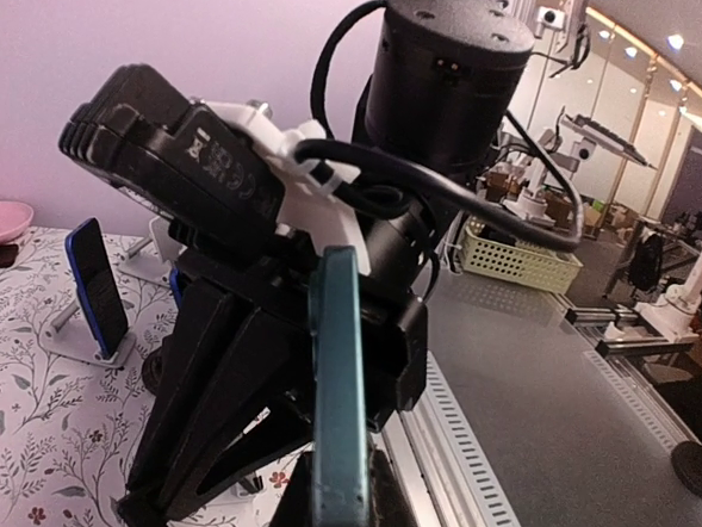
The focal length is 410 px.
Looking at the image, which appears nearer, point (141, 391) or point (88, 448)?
point (88, 448)

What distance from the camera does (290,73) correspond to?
0.639m

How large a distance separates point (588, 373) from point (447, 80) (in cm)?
65.6

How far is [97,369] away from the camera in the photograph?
1.285 feet

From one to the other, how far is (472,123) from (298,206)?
7.1cm

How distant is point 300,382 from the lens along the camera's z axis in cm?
12.0

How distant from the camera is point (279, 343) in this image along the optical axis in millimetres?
116

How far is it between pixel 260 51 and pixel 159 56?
0.579 feet

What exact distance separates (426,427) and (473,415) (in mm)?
75

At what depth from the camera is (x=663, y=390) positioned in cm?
64.7

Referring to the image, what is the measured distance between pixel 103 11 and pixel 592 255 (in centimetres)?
454.2

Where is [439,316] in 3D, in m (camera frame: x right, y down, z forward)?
(0.148, 0.089, 0.667)

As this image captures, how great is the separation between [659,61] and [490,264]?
4.984 m

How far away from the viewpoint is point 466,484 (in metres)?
0.373

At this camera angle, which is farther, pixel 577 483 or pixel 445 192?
pixel 577 483

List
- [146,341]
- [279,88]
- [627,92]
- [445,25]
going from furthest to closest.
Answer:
[627,92]
[279,88]
[146,341]
[445,25]

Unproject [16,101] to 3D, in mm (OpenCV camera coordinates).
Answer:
(-628, -304, 540)

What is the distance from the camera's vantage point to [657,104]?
3.735 metres

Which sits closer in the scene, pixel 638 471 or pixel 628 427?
pixel 638 471

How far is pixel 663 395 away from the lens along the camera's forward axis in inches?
24.77

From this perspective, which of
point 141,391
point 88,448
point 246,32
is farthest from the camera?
point 246,32

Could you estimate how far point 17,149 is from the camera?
58.3 cm

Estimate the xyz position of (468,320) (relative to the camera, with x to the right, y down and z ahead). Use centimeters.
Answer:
(20.5, 9.8, 68.2)
